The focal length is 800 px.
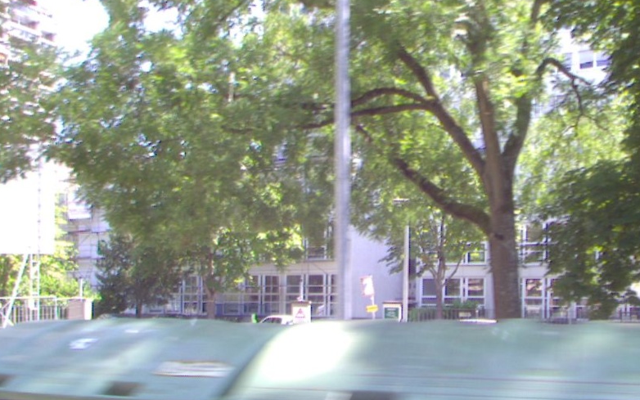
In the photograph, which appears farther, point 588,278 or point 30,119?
point 588,278

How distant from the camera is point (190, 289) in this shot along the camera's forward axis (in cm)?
6228

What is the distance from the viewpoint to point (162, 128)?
392 inches

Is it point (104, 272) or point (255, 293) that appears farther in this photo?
point (255, 293)

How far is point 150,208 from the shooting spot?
14.9 metres

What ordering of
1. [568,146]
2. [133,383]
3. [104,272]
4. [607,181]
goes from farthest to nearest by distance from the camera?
[104,272]
[568,146]
[607,181]
[133,383]

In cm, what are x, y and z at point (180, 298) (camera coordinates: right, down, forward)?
(-1055, 725, 6159)

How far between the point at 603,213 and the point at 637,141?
1891mm

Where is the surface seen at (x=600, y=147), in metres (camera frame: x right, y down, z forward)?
(7.12, -1.27, 20.25)

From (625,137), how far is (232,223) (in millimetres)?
9221

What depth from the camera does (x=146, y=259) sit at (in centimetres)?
4735

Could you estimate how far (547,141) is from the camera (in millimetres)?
19376

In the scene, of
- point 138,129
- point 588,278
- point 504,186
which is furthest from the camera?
point 588,278

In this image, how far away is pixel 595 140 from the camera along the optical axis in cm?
2021

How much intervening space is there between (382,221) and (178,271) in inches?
1303

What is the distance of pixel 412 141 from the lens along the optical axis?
14.9m

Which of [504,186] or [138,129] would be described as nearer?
[138,129]

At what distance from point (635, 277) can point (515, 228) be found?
4.24 metres

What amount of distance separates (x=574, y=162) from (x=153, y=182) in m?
12.4

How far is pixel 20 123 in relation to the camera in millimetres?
9595

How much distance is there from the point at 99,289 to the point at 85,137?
43.6 meters

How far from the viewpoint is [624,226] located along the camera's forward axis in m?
16.0

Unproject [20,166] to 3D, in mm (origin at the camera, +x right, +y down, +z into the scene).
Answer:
(-3566, -351, 10058)
